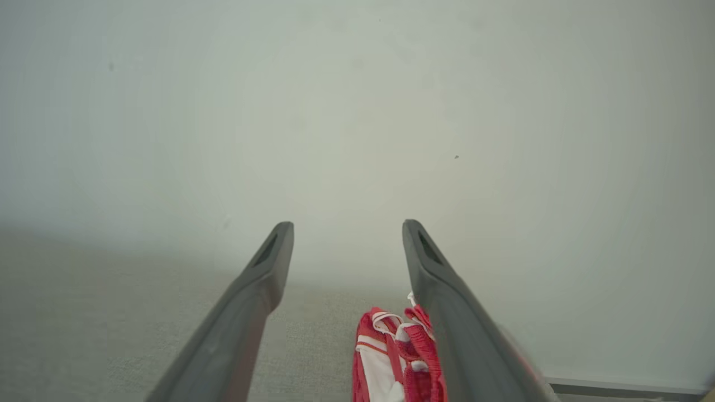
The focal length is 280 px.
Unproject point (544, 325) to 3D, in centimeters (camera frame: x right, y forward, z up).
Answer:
(41.2, 58.9, -22.9)

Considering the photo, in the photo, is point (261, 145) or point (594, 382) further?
point (594, 382)

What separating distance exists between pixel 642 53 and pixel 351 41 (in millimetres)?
451

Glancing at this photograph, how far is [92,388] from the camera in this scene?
0.211 meters

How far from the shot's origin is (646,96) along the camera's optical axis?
41.7 cm

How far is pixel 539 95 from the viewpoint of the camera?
0.421 metres

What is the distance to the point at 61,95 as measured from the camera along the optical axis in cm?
42.6

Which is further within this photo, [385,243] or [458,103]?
[385,243]

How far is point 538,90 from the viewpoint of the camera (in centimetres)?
41.8

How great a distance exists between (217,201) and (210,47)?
0.247 metres

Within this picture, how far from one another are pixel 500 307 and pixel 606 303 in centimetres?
23.5

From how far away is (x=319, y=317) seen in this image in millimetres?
342

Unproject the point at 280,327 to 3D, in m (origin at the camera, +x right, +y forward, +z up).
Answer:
(-0.091, 0.314, -0.123)

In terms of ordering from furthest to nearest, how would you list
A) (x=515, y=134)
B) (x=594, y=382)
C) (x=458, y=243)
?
(x=594, y=382), (x=458, y=243), (x=515, y=134)

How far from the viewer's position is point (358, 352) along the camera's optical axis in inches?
11.32

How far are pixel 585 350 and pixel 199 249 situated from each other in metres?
0.889

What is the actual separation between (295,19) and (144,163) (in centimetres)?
35.2

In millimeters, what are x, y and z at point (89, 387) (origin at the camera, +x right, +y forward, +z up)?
(-223, 211, -138)

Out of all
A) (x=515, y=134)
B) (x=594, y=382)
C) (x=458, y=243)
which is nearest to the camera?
(x=515, y=134)

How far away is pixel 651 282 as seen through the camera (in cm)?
54.7

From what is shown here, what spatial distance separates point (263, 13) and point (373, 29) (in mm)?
162

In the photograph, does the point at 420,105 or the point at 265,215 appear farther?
the point at 265,215

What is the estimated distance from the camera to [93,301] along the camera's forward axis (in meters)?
0.291
